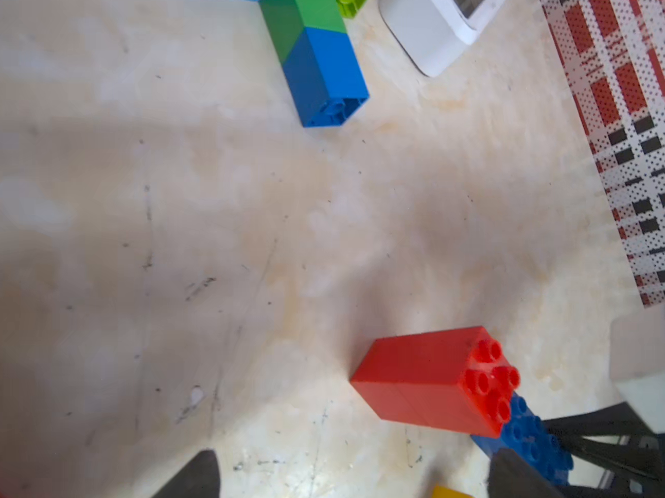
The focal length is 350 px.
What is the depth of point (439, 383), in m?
0.144
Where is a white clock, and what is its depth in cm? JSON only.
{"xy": [439, 5], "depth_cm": 25.7}
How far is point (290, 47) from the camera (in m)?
0.202
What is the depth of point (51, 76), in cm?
14.2
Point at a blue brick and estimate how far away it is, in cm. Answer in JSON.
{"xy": [322, 72], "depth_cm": 18.9}
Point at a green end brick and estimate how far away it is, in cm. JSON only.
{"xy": [298, 5], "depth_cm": 18.9}
